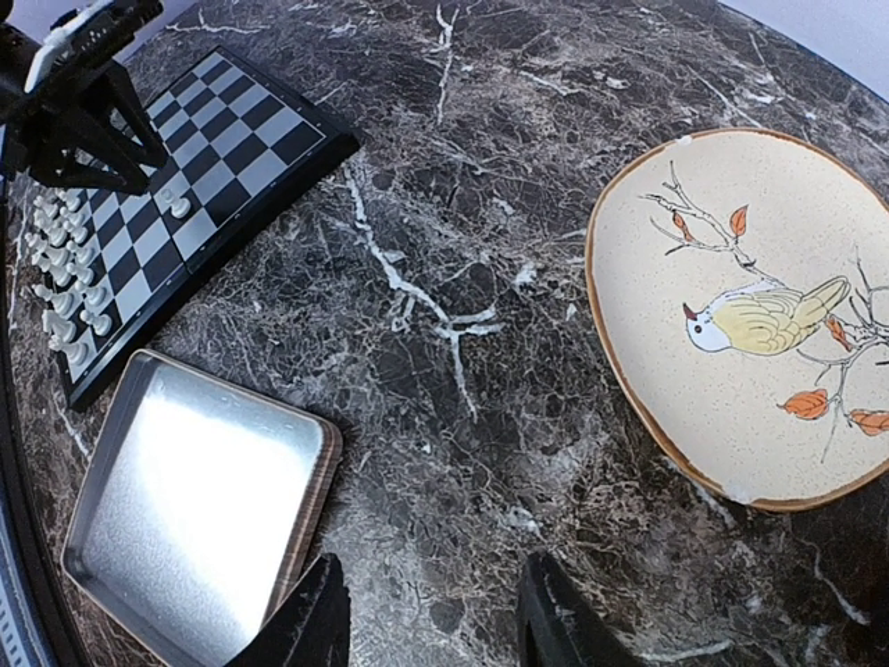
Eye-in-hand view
The gripper tips — how far from the board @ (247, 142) in cm? 33.0 centimetres.
How much more must the gripper move forward for its fingers to be level with the round plate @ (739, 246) in cm? 14.3 centimetres.
How much do the fingers need to go left or right to get in line with the pawn @ (100, 323) in cm? 23.7 centimetres left.
right shift needed to reach the round plate? True or false? True.
How far apart sideways are the gripper tips and the metal tray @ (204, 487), and in what direction in cm? 12.9 centimetres left.
